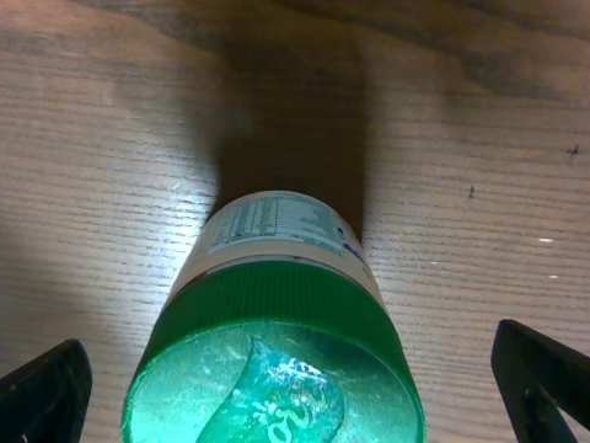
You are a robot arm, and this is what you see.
how much do we translate the arm in the plane at right angles to the fingers to target the green-lidded white jar
(Unit: centimeters) Use signs: + is right and down.
[-0.1, -1.2]
